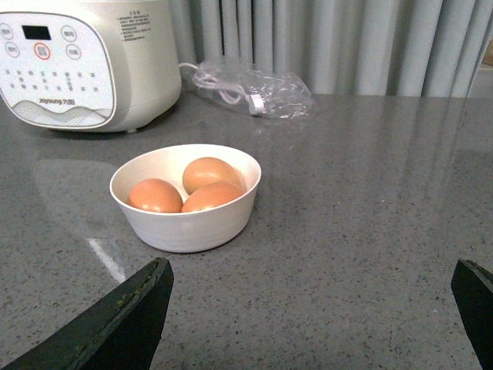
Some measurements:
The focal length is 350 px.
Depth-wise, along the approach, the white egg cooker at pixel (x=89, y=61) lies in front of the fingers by 13in.
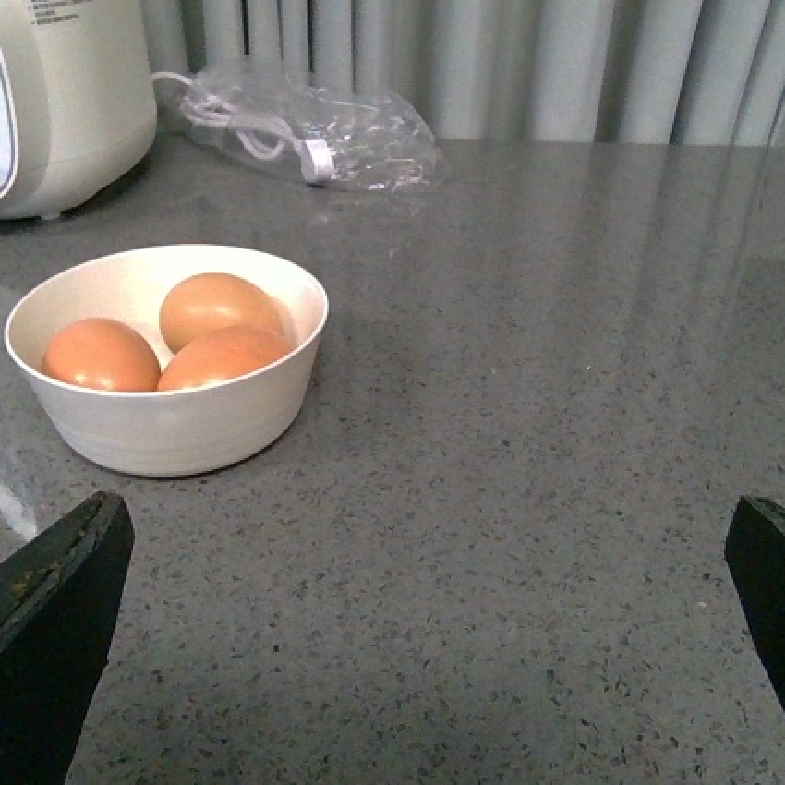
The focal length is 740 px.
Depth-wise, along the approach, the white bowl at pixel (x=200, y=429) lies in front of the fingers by 5in.
